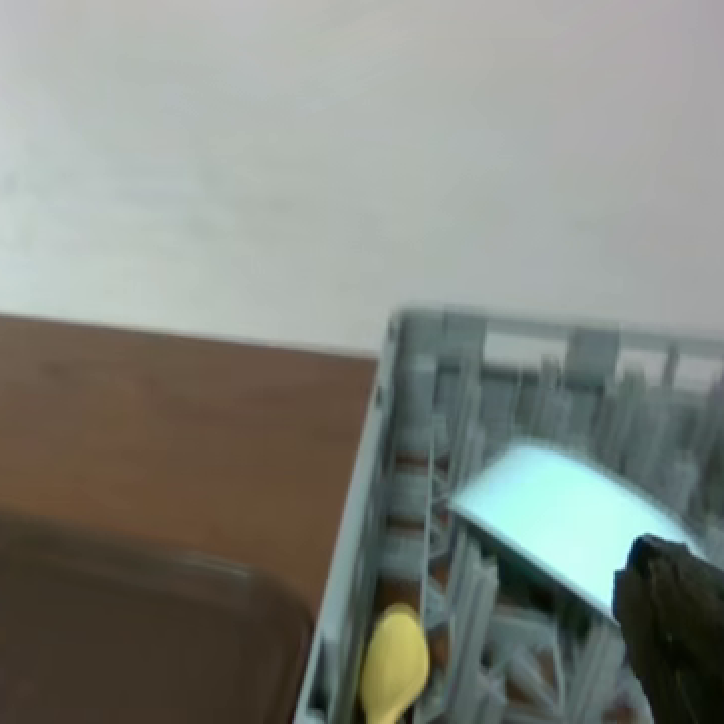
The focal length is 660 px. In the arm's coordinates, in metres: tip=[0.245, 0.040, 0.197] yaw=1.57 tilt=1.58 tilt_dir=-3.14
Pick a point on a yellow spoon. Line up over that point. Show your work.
Yellow spoon: at (397, 662)
Spot straight below the gripper: below the image
Offset right in the image ≈ 0.049 m
Offset up in the image ≈ 0.142 m
Image right, in the arm's axes = (cos(yaw), sin(yaw)) = (cos(1.57), sin(1.57)) = (0.001, 1.000)
Image up, in the arm's axes = (-sin(yaw), cos(yaw)) = (-1.000, 0.001)
Move = offset right × image right + offset up × image up = 0.049 × (0.001, 1.000) + 0.142 × (-1.000, 0.001) = (-0.142, 0.049) m
Target = tip + move = (0.245, 0.040) + (-0.142, 0.049) = (0.103, 0.089) m
Distance to move = √((-0.142)² + 0.049²) = 0.150 m
Lined up already (within 0.02 m)? 0.150 ≥ 0.02, so no
